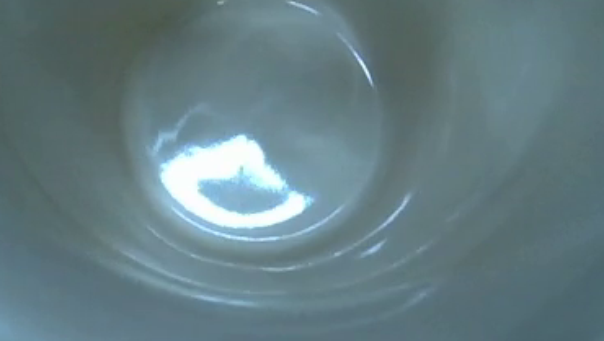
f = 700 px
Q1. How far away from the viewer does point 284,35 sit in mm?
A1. 161

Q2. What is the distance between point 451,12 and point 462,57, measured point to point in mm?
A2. 9

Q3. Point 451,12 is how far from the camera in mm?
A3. 135

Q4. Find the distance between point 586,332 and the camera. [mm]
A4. 59

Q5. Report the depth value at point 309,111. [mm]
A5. 160

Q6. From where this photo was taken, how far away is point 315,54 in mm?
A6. 161

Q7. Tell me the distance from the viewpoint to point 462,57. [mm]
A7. 133

